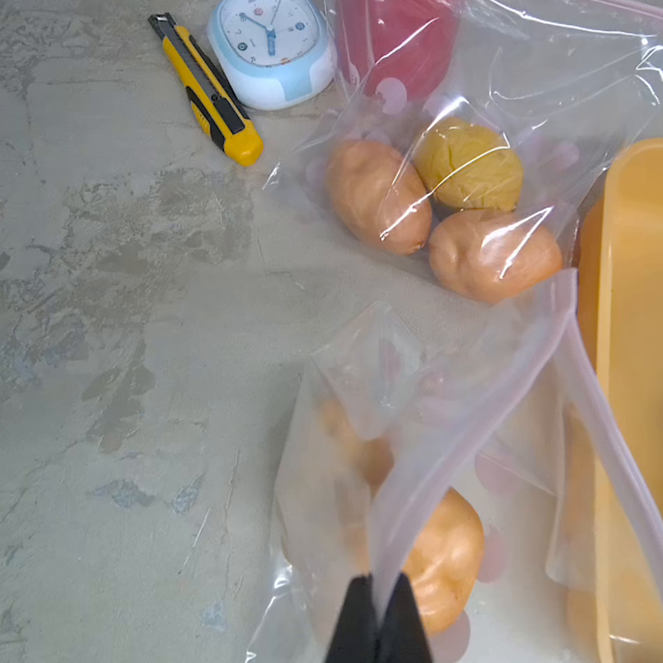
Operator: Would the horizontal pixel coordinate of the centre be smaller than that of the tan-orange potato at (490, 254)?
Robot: yes
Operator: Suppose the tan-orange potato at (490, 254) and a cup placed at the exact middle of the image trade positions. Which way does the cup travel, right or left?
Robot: right
